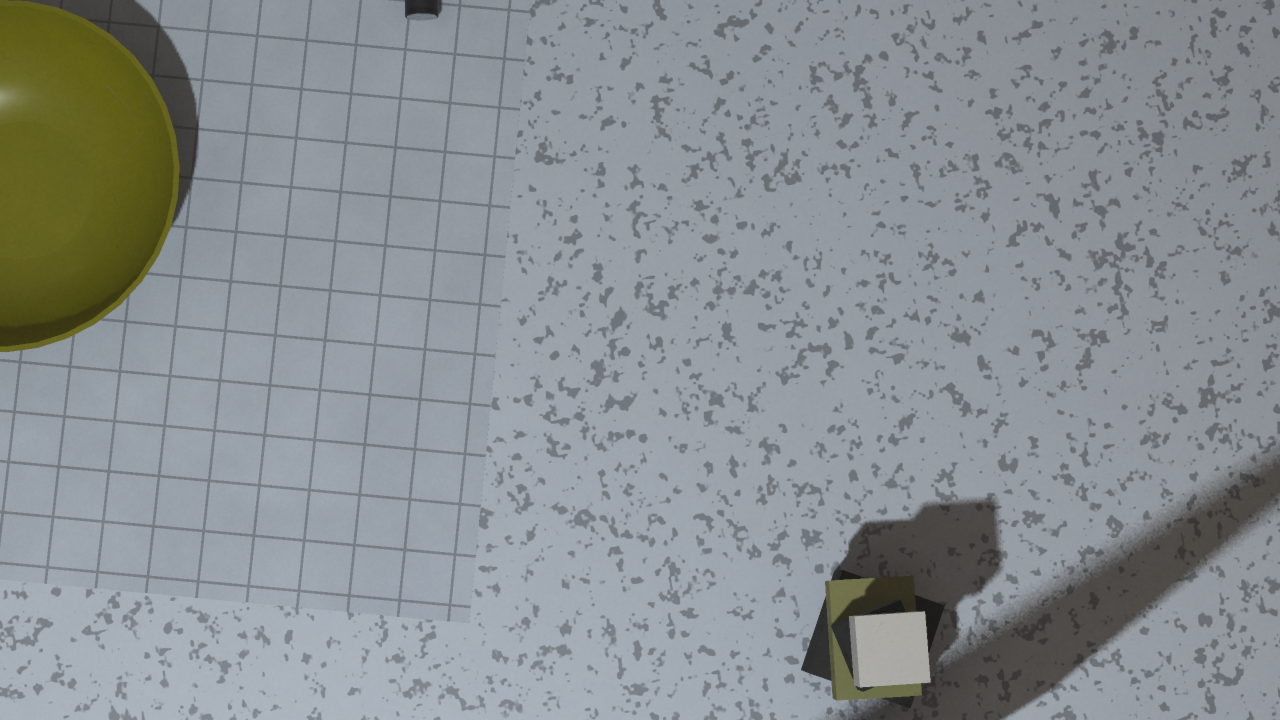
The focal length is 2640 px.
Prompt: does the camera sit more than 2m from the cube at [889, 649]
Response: no

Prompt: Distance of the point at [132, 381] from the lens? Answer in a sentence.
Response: Judging by eye, the point at [132, 381] is 1.43m from the camera.

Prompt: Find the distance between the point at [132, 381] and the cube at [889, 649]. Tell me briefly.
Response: Straight-line distance, the point at [132, 381] to the cube at [889, 649]: 0.45m.

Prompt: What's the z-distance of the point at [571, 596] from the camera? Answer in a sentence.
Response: The distance from the camera to the point at [571, 596] is 1.43m.

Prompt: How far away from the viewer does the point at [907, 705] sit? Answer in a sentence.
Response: From the viewpoint of this photo, the point at [907, 705] is 1.36m away.

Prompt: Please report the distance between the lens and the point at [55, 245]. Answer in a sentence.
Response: The distance between the lens and the point at [55, 245] is 1.44m.

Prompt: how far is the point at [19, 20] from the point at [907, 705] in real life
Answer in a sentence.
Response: The distance of the point at [907, 705] from the point at [19, 20] is about 0.59m.

